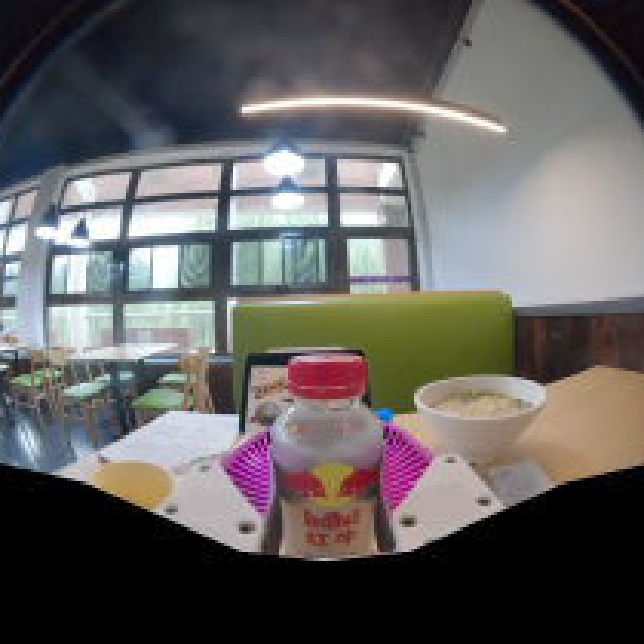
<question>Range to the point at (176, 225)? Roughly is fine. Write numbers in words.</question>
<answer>two hundred seventy-two centimetres</answer>
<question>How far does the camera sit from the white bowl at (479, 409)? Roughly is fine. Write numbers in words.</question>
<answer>thirty-two centimetres</answer>
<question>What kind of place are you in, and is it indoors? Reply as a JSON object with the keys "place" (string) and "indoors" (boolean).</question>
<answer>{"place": "restaurant", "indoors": true}</answer>
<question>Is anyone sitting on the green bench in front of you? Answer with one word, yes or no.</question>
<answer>No</answer>
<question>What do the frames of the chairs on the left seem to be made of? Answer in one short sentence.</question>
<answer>The chair frames seem to be made of light-coloured wood.</answer>
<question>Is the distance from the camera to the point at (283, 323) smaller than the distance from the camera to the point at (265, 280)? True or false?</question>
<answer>true</answer>
